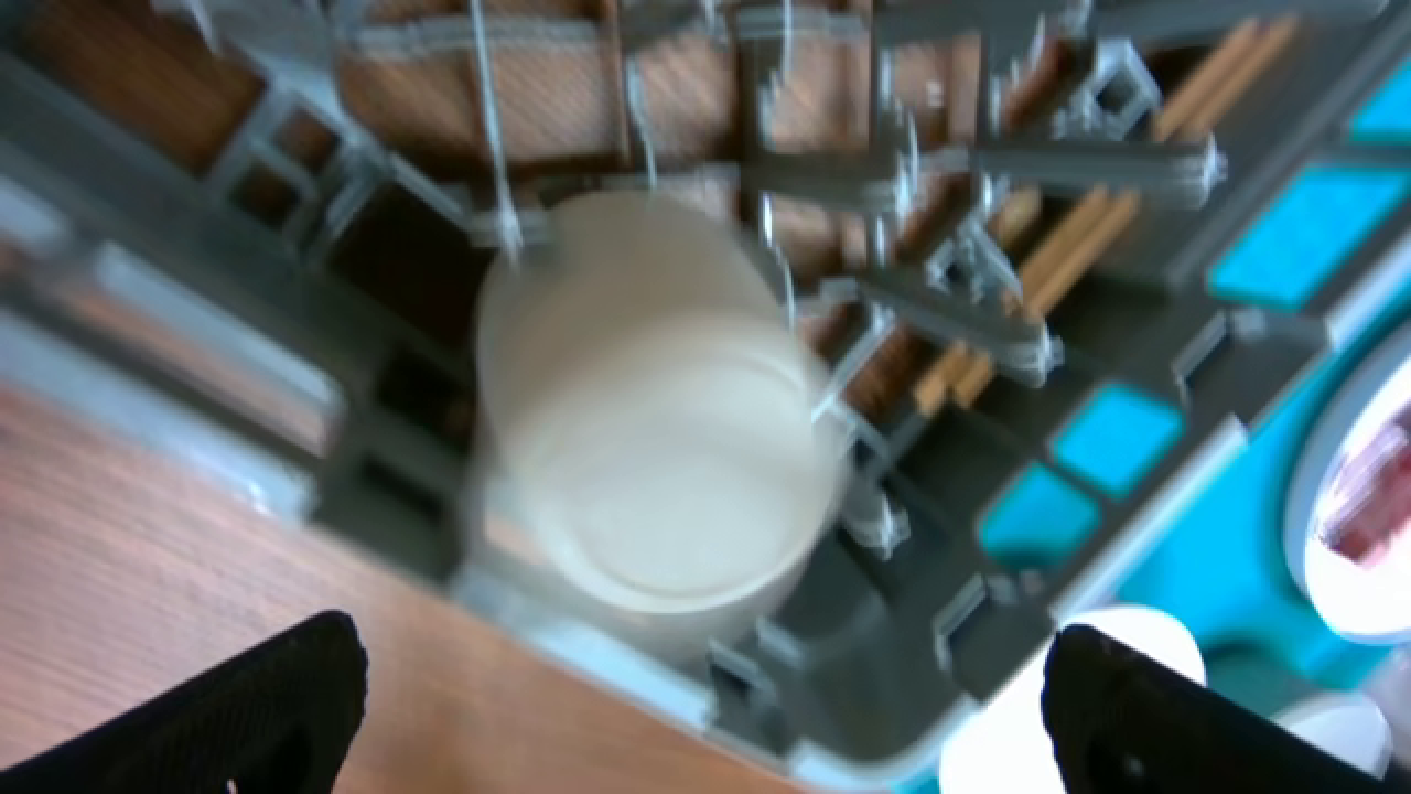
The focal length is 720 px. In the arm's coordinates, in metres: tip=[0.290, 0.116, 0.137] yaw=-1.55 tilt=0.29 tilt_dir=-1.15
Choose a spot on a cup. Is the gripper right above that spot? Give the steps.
Cup: at (651, 431)
Going straight down, the gripper lands at: (642, 504)
Offset right in the picture ≈ 0.002 m
Offset up in the picture ≈ 0.013 m
Picture right, in the arm's axes = (cos(yaw), sin(yaw)) = (cos(-1.55), sin(-1.55)) = (0.021, -1.000)
Picture up, in the arm's axes = (-sin(yaw), cos(yaw)) = (1.000, 0.021)
Move = offset right × picture right + offset up × picture up = 0.002 × (0.021, -1.000) + 0.013 × (1.000, 0.021) = (0.013, -0.002) m
Target = tip + move = (0.290, 0.116) + (0.013, -0.002) = (0.303, 0.114) m
Distance to move = √(0.013² + (-0.002)²) = 0.013 m
Lined up (within 0.02 m)? 0.013 < 0.02, so yes
